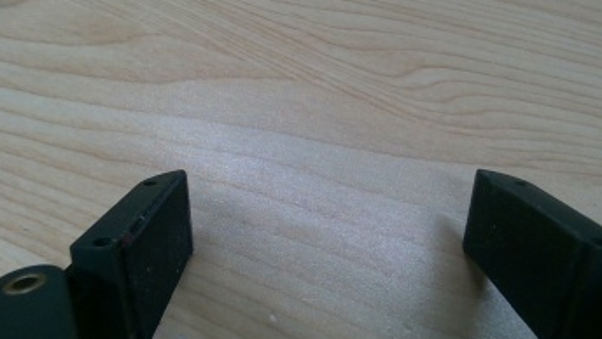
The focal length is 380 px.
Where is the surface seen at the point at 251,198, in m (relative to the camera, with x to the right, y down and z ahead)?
(-0.014, 0.008, 0.110)

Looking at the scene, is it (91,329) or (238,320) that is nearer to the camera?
(91,329)

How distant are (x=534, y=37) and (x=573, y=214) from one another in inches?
3.91

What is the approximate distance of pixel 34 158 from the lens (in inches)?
4.55

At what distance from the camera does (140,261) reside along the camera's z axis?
6.6 cm

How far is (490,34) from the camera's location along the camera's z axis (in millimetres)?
143

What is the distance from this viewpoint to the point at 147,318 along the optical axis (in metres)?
0.068

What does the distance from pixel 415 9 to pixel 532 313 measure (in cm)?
11.9

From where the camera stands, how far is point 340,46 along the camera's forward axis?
13.9 centimetres

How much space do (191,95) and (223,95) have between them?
1.1 cm

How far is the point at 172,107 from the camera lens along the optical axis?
0.125m

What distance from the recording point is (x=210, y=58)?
13.6 cm

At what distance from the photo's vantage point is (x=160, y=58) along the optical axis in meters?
0.136

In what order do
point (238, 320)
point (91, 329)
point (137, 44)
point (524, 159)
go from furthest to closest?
point (137, 44) → point (524, 159) → point (238, 320) → point (91, 329)

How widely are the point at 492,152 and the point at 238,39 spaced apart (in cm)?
9.5

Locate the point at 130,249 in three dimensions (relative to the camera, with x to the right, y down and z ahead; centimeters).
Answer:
(-2.8, 1.3, 6.2)

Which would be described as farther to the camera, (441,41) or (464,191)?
(441,41)

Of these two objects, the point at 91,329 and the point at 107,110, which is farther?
the point at 107,110

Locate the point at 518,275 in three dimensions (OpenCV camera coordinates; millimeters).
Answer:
(43, 21, 75)

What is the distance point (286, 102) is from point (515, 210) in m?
0.076

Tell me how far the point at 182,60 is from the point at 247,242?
7.2cm

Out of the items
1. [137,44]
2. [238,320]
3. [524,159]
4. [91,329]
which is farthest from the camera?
[137,44]

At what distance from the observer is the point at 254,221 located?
0.349 ft
